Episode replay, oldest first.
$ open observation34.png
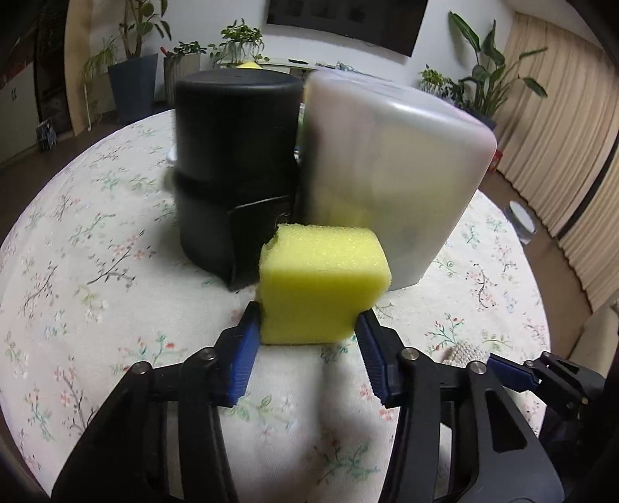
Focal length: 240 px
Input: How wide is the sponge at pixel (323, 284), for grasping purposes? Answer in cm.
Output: 5.5 cm
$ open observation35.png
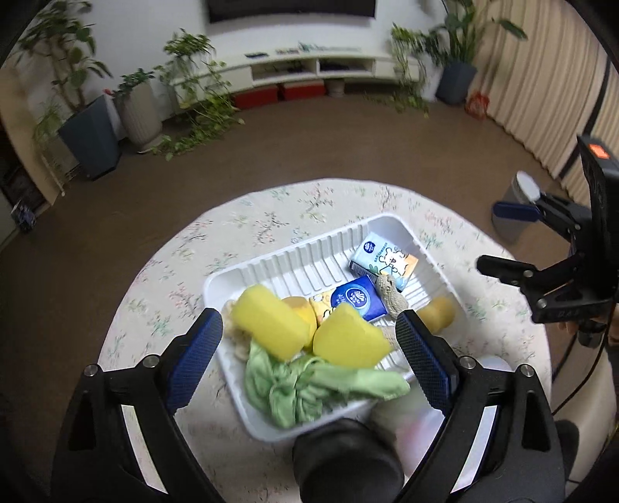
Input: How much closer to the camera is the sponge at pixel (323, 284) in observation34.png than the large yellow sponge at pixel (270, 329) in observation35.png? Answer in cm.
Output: 8.1 cm
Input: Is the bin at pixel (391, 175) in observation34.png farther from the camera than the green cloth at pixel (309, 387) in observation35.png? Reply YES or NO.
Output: NO
